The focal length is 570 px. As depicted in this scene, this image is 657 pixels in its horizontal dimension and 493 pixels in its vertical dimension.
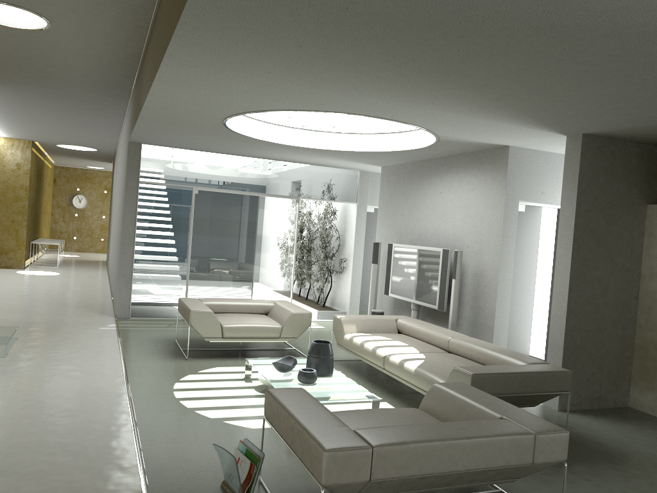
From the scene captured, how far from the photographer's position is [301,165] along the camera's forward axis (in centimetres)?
971

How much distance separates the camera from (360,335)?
647 centimetres

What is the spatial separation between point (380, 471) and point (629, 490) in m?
2.15

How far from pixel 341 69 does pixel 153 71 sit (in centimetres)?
178

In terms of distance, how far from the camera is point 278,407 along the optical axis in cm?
327

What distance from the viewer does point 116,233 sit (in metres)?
11.2

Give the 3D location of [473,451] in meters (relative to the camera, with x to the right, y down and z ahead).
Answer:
(0.74, 1.05, 2.91)

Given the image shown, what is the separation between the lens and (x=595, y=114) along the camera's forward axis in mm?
4684

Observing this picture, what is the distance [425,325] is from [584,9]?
172 inches

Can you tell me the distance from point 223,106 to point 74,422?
10.1ft

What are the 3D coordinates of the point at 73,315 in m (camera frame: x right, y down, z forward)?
(-3.88, 1.05, 8.66)

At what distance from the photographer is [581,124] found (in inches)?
200

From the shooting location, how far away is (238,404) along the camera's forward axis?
16.3 feet

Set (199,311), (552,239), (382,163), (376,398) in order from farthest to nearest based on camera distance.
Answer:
(382,163)
(552,239)
(199,311)
(376,398)

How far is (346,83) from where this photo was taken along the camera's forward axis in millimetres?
4301

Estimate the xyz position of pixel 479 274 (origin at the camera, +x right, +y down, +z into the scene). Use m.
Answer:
(1.81, 0.33, 6.80)

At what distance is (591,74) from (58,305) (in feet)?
28.7

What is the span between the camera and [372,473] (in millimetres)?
2704

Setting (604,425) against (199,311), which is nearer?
(604,425)

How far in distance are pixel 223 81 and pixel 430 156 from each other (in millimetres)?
3905

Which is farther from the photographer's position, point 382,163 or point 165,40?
point 382,163

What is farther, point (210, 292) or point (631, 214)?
point (210, 292)

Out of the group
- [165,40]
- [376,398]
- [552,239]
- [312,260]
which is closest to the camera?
[165,40]
